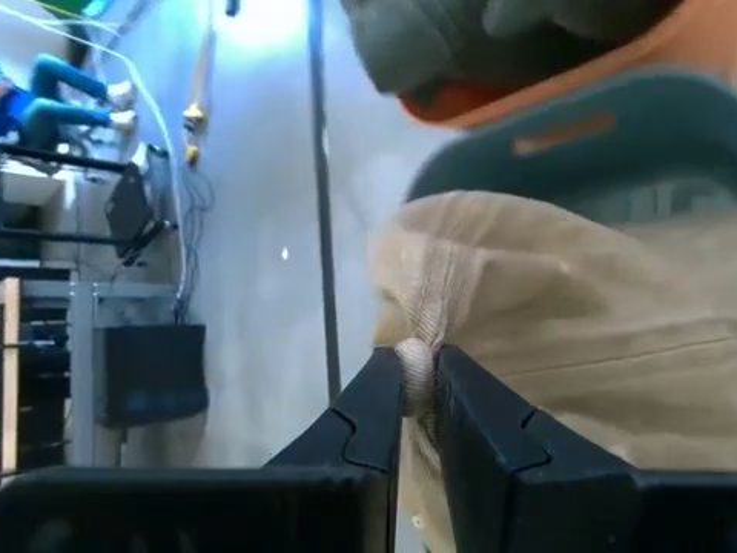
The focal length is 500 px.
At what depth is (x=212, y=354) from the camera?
2.74 metres

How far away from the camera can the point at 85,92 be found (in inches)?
152.03

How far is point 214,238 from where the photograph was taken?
2.80 m

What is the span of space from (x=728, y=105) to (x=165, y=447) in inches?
135.50

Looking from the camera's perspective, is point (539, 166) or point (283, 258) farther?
point (283, 258)

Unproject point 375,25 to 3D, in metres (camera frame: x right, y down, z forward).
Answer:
(0.004, -0.137, 0.270)

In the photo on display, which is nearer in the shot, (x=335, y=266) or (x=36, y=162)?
(x=335, y=266)

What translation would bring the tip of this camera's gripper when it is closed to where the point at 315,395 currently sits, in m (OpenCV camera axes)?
(-0.230, 0.472, 1.944)

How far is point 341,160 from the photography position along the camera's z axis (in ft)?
6.66

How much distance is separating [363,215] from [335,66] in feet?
2.23

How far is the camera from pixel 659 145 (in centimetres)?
27.0

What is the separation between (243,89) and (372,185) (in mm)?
1198

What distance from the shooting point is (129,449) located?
10.250 ft

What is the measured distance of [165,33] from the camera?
11.304ft

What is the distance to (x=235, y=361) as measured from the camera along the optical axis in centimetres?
255.2

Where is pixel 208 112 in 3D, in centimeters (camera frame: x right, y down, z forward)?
(-94.5, -96.3, 293.7)

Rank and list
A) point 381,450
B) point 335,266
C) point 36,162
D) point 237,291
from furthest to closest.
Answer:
1. point 36,162
2. point 237,291
3. point 335,266
4. point 381,450

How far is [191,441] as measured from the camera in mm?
2889

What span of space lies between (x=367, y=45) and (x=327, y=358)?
180.1 centimetres

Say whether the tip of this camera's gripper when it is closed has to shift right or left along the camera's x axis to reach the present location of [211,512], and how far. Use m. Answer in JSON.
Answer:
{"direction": "left", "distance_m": 0.023}

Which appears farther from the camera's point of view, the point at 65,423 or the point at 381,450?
the point at 65,423

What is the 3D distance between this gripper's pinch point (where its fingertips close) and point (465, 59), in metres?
0.22

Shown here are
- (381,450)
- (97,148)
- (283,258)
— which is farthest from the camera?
(97,148)

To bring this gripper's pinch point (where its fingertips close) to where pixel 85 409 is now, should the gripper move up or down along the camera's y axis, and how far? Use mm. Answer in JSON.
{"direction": "down", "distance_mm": 687}

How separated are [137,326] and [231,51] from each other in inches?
62.20

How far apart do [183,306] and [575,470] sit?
320.0 centimetres

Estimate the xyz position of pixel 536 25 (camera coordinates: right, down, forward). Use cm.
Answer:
(8.5, -12.7, 25.0)
